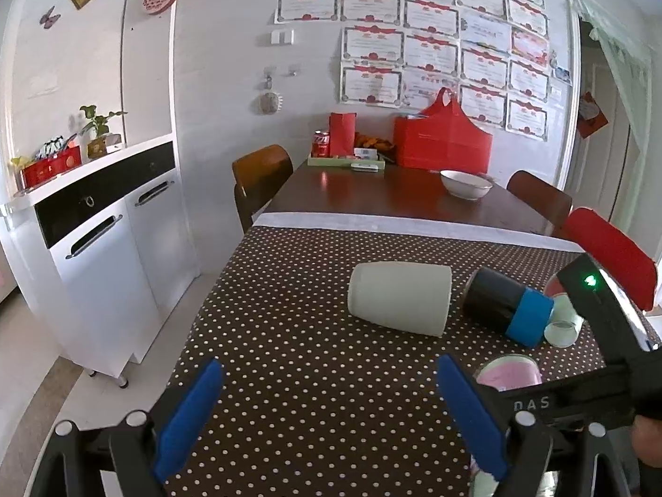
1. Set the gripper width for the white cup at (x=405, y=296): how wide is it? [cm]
7.3 cm
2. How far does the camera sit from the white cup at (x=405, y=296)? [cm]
29.1 cm
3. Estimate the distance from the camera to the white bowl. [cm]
76.6 cm
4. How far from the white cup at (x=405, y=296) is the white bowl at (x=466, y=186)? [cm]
65.2 cm
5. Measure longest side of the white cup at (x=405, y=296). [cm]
10.8 cm
